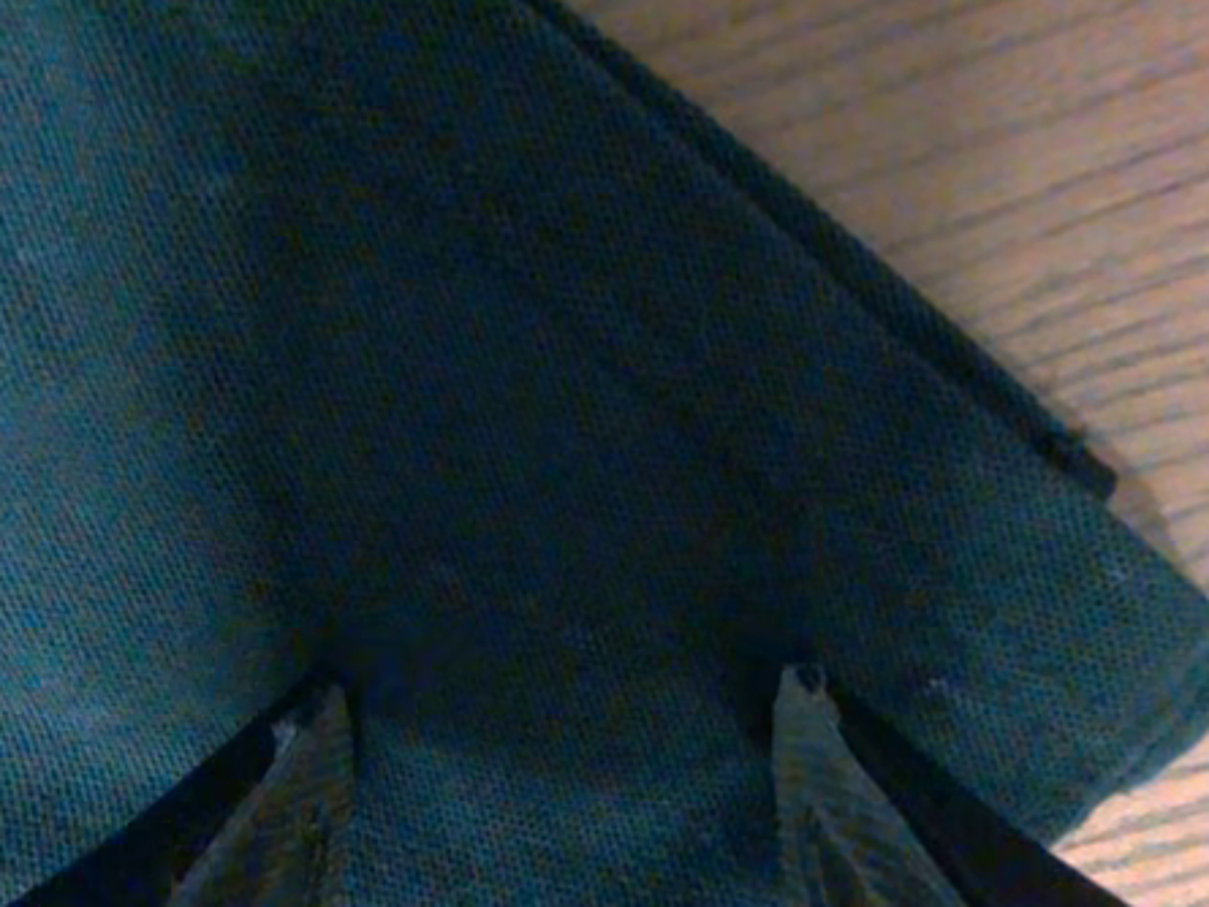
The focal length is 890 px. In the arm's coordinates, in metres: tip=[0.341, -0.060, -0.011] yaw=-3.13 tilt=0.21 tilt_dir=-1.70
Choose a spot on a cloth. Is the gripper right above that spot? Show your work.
Cloth: at (286, 343)
Going straight down, the gripper lands at: (551, 734)
Error right in the picture: about -0.026 m
Error up in the picture: about 0.042 m
Picture right, in the arm's axes = (cos(yaw), sin(yaw)) = (cos(-3.13), sin(-3.13)) = (-1.000, -0.012)
Picture up, in the arm's axes = (-sin(yaw), cos(yaw)) = (0.012, -1.000)
Move = error right * picture right + error up * picture up = -0.026 * (-1.000, -0.012) + 0.042 * (0.012, -1.000) = (0.027, -0.042) m
Target = tip + move = (0.341, -0.060) + (0.027, -0.042) = (0.368, -0.102) m
Length of the move = sqrt(0.027^2 + (-0.042)^2) = 0.050 m
Lined up (within 0.02 m)? 0.050 >= 0.02, so no
